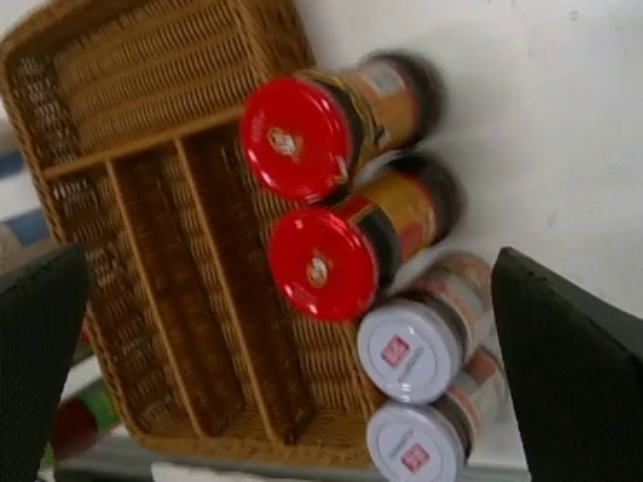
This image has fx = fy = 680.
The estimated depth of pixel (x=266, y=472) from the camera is 66.4 centimetres.
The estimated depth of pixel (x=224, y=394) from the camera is 61.5 centimetres.
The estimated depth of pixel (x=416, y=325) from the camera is 39.4 centimetres.
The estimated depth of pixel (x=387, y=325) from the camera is 40.5 centimetres.
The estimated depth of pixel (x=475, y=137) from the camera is 43.6 centimetres.
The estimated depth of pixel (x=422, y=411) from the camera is 41.7 centimetres.
